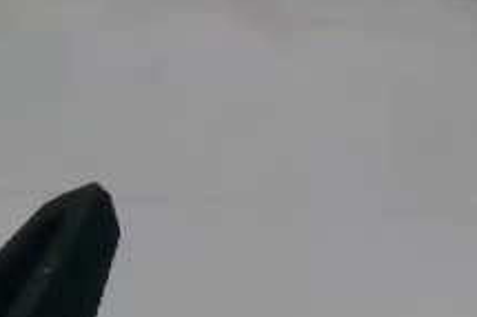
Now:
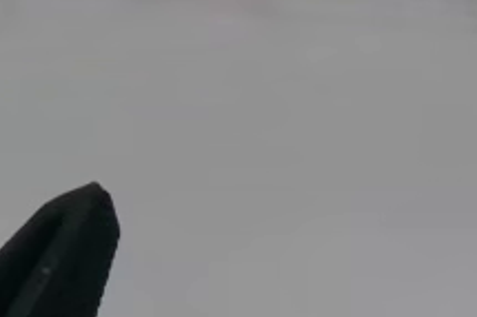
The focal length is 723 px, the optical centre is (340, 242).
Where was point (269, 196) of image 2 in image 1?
[270, 197]
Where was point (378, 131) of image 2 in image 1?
[377, 133]
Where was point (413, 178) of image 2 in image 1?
[412, 179]
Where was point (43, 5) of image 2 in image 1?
[45, 8]
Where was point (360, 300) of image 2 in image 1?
[360, 299]
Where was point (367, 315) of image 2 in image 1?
[367, 315]
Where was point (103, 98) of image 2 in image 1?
[105, 100]
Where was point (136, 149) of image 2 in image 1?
[138, 151]
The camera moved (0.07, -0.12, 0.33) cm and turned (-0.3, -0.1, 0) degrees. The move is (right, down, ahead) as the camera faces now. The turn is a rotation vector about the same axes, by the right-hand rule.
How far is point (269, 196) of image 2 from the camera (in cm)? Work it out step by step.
Same point in image 1: (270, 197)
Lens distortion: small
With the camera's turn undone = (270, 197) rotated by (0.3, 0.1, 0) degrees = (271, 193)
Shift in y = 193 − 196 = -3 px, too small to triangulate
Depth by eye ≈ 33.3 cm
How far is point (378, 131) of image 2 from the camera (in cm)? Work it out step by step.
Same point in image 1: (377, 133)
Lens distortion: small
With the camera's turn undone = (377, 133) rotated by (0.3, 0.1, 0) degrees = (378, 129)
Shift in y = 129 − 131 = -2 px, too small to triangulate
Depth by eye ≈ 37.6 cm
